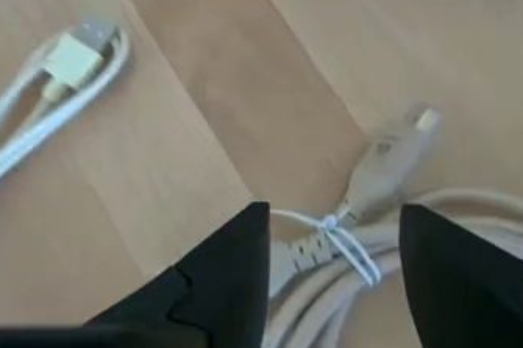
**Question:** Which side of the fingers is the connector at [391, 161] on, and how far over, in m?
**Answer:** right 0.025

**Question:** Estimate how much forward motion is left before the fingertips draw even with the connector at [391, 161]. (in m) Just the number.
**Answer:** 0.078

